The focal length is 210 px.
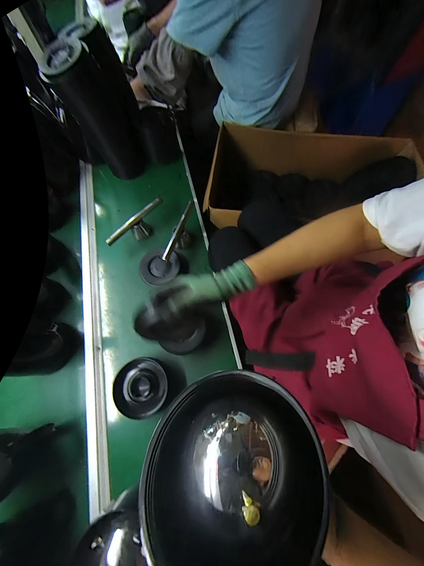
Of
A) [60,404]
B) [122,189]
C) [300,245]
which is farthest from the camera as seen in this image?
[122,189]

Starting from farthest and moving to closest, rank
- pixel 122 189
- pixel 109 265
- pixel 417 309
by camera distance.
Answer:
1. pixel 122 189
2. pixel 109 265
3. pixel 417 309

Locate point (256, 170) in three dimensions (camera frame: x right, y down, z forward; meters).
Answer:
(0.195, -0.494, 0.938)

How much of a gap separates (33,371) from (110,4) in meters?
1.874

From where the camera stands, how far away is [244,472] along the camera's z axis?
0.164 meters

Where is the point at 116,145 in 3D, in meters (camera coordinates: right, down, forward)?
(-0.300, -0.426, 0.656)

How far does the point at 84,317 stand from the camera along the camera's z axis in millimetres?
566

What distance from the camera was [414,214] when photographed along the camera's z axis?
0.253 m

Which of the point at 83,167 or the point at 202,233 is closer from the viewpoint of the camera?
the point at 202,233

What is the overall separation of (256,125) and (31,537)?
1.248m

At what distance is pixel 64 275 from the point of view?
613 mm

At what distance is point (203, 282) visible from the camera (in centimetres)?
33.2

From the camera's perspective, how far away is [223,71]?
71.6cm

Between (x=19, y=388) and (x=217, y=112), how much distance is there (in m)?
1.096

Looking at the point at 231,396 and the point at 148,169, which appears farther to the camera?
the point at 148,169

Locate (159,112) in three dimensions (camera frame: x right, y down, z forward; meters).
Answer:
(-0.172, -0.551, 0.686)

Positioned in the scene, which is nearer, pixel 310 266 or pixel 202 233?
pixel 310 266

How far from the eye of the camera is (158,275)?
580 mm

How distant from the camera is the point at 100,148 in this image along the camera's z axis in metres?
0.649

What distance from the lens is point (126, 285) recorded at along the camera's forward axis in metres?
0.592

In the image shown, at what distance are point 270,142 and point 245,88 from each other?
18.9 centimetres

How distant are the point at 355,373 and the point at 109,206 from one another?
2.496 feet

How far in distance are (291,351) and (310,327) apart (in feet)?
0.191
